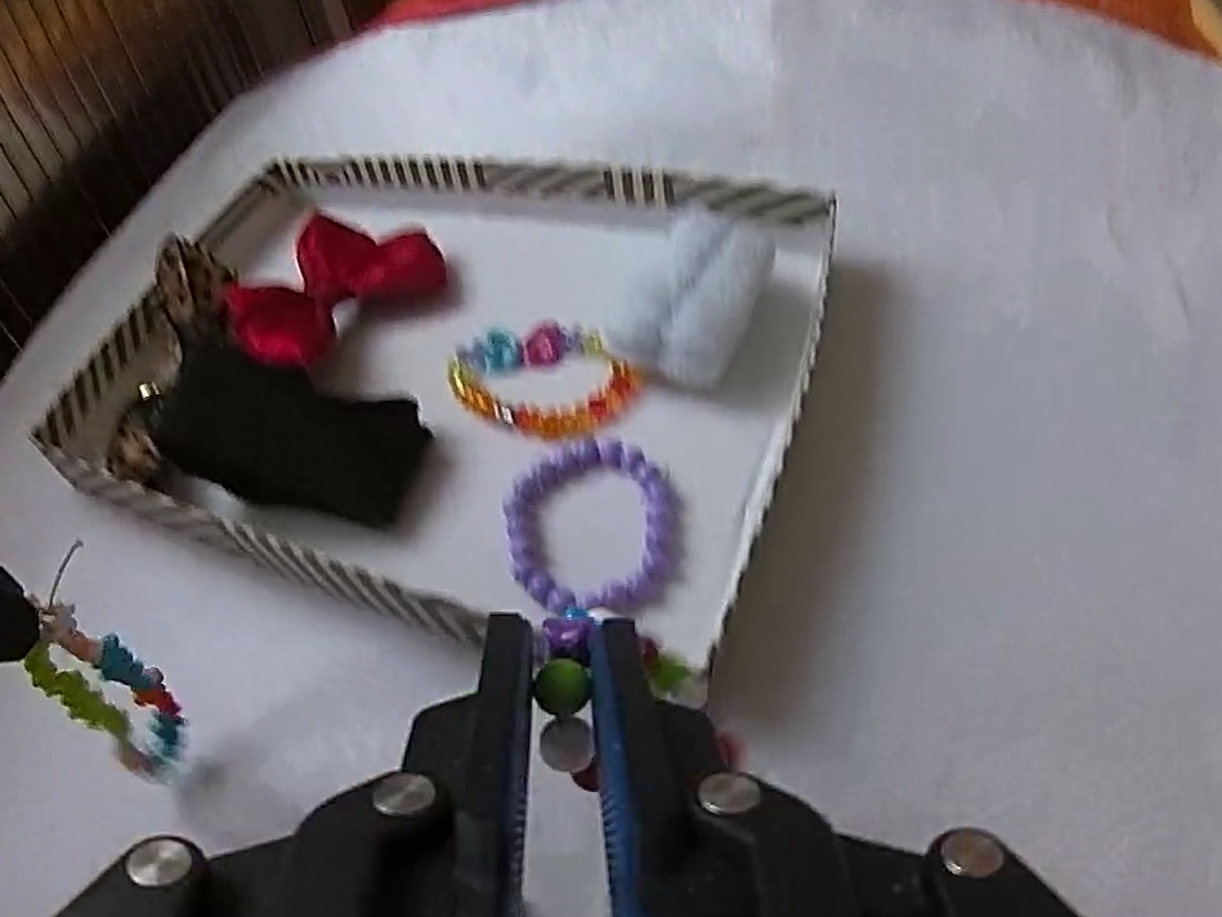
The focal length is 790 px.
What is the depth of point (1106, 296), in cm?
29.9
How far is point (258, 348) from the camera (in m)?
0.336
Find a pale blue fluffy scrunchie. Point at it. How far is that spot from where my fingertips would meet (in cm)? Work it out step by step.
Where the fingertips would meet: pixel (553, 653), depth ≈ 12.9 cm
Pale blue fluffy scrunchie: pixel (686, 314), depth ≈ 28.9 cm
Forward = object depth - fingertip depth = 28.9 - 12.9 = 16.0 cm
Right of the fingertips ≈ 5.1 cm
Down from the fingertips ≈ -8.2 cm
Total distance = sqrt(forward^2 + right^2 + down^2) = sqrt(16.0^2 + 5.1^2 + (-8.2)^2) = 18.7 cm
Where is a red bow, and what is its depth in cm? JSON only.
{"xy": [278, 326], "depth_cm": 34.2}
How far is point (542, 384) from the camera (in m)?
0.327
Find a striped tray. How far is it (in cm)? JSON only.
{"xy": [278, 197], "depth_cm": 44.9}
